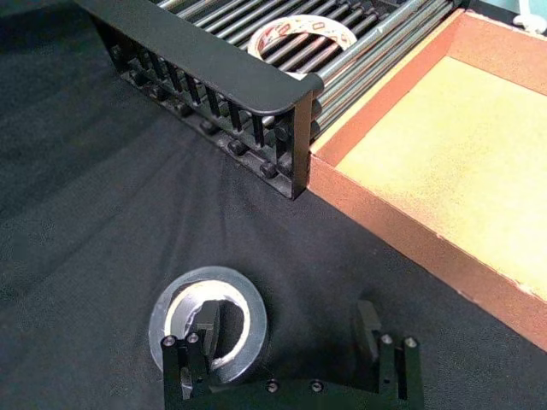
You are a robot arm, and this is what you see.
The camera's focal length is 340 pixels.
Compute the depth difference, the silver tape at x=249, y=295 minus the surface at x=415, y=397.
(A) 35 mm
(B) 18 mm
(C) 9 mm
(A) 35 mm
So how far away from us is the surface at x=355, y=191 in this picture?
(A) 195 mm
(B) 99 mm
(A) 195 mm
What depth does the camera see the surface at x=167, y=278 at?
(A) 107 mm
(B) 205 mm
(B) 205 mm
